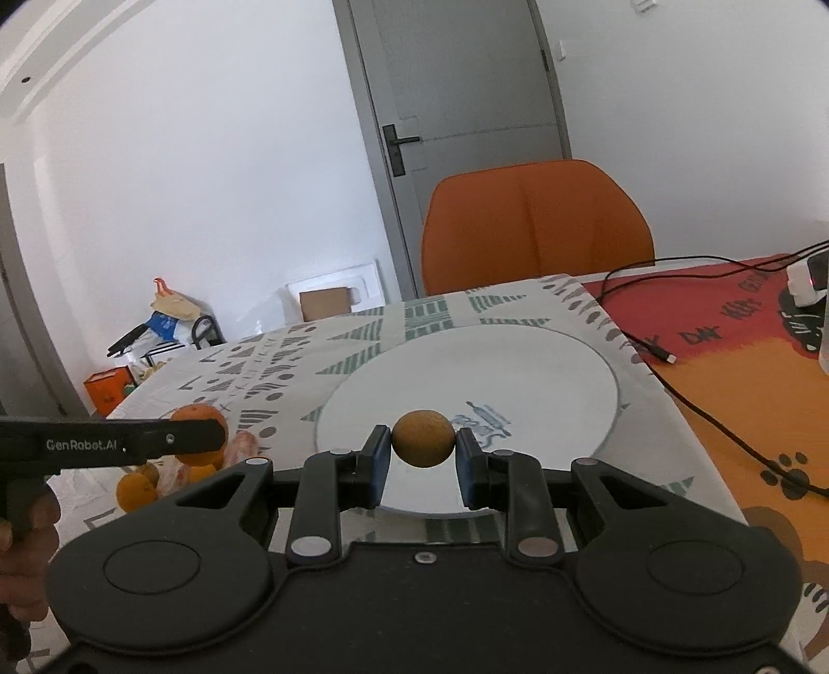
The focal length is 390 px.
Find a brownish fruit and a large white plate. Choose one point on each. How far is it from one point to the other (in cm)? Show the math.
Brownish fruit: pixel (424, 434), depth ≈ 12.8 cm
Large white plate: pixel (533, 392), depth ≈ 28.4 cm
Difference in the image plane ≈ 8.2 cm
Depth difference = 28.4 - 12.8 = 15.6 cm
Distance = sqrt(difference in the image plane^2 + depth difference^2) = sqrt(8.2^2 + 15.6^2) = 17.6 cm
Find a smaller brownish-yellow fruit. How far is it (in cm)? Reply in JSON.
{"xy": [151, 476], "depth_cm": 26.9}
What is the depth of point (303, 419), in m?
0.331
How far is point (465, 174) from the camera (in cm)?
75.2
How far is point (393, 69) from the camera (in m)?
1.354
